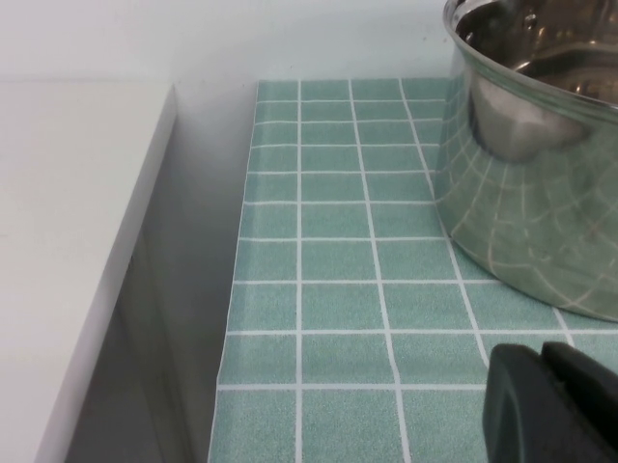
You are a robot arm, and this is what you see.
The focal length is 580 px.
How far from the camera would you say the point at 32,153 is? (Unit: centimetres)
46.8
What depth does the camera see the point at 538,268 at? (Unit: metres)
0.315
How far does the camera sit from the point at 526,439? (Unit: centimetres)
7.9
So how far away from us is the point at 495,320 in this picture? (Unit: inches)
12.6
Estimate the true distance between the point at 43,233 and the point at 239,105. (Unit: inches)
10.0
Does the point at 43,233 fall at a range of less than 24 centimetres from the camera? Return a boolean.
false
